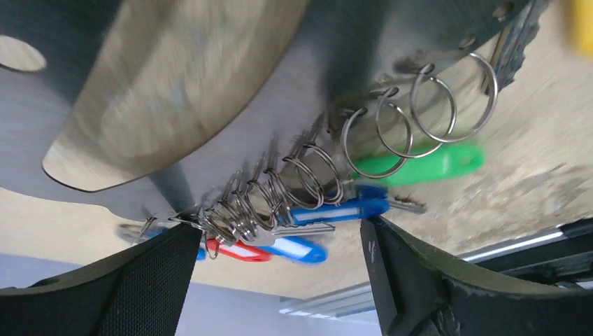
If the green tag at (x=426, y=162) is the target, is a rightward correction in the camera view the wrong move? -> No.
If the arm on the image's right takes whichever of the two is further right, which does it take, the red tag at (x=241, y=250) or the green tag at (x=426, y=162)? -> The green tag.
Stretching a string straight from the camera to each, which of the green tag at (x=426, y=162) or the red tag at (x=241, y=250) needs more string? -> The red tag.
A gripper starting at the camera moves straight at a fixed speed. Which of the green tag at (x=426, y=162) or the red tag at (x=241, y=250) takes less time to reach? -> The green tag.
